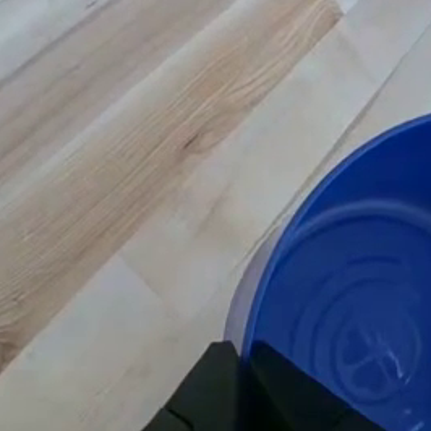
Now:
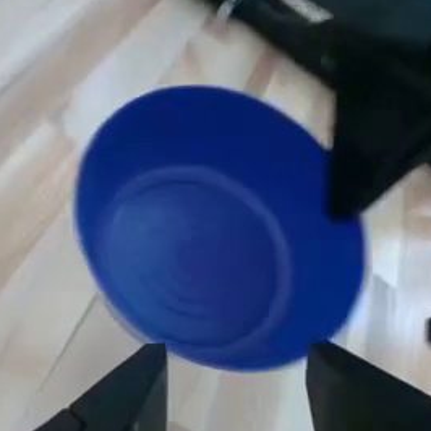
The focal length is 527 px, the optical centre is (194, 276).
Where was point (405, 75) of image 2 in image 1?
out of view
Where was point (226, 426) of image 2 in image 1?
hidden
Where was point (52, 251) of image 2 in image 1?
[274, 117]
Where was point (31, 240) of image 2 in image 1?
[256, 96]
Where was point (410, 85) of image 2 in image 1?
out of view
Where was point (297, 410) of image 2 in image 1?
out of view
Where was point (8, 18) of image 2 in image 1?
out of view
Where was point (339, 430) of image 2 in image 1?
on the gripper
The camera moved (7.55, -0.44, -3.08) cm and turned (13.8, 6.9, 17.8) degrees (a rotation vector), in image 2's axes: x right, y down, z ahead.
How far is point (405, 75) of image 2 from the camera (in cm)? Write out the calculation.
In image 1: out of view, so can't triangulate
Estimated depth ≈ 18.8 cm
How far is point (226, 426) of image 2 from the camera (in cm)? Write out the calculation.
In image 1: hidden, so can't triangulate
Estimated depth ≈ 30.8 cm
